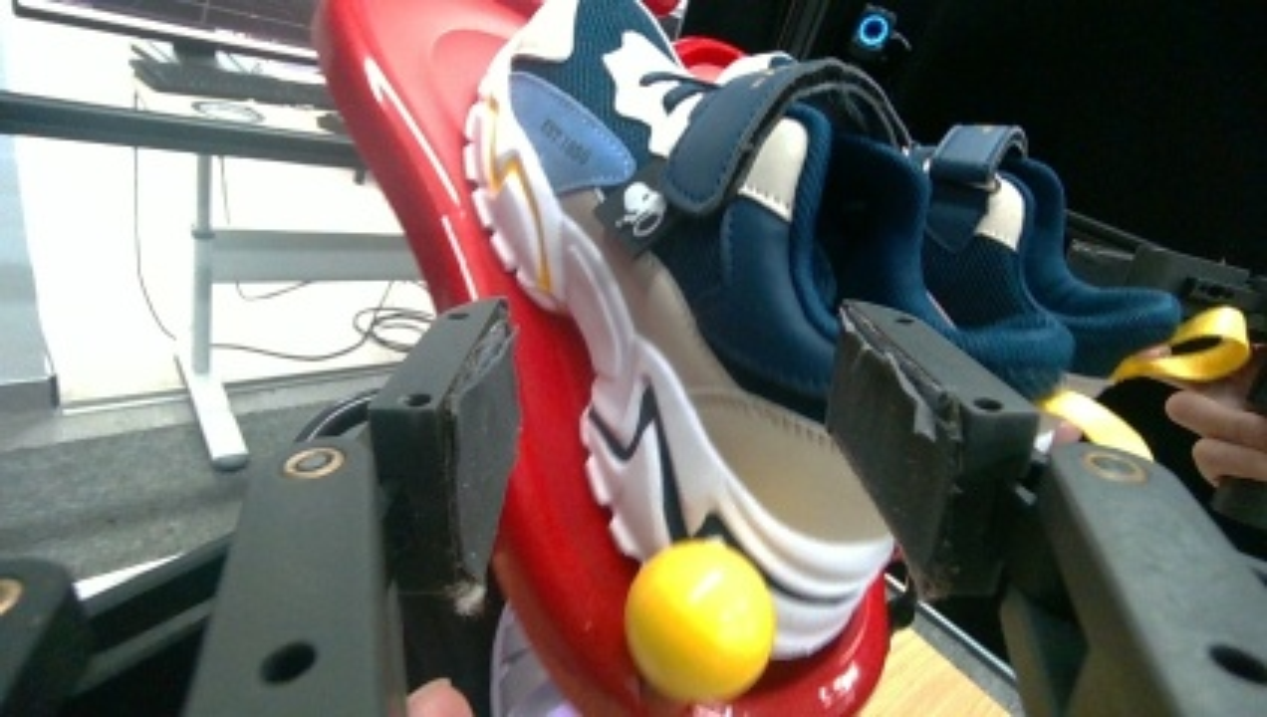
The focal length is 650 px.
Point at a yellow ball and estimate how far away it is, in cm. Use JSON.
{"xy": [697, 604], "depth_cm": 13.2}
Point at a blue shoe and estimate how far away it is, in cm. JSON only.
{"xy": [649, 171], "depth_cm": 17.3}
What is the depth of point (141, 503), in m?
1.246
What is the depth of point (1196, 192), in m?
1.050
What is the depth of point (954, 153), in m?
0.241
